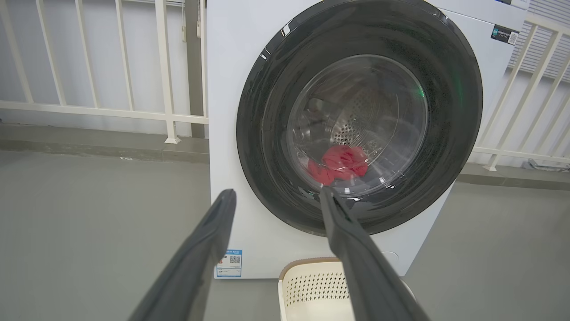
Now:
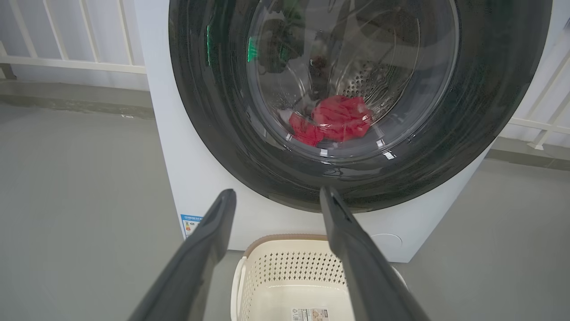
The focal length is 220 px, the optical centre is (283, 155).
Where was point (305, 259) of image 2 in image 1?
[324, 280]
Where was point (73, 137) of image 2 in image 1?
[74, 182]
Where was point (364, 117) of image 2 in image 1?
[365, 161]
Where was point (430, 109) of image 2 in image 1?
[413, 154]
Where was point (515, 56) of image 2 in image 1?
[465, 121]
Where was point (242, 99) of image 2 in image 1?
[280, 153]
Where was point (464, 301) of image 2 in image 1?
[454, 304]
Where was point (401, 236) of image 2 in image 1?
[398, 252]
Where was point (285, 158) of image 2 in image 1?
[311, 195]
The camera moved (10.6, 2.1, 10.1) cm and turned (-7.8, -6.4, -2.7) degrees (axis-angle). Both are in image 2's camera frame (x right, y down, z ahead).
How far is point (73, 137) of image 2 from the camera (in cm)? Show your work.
In image 1: (74, 182)
Lens distortion: too large to triangulate
Depth ~ 89.5 cm
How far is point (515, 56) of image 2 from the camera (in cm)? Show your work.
In image 1: (465, 121)
Lens distortion: too large to triangulate
Depth ~ 24.7 cm
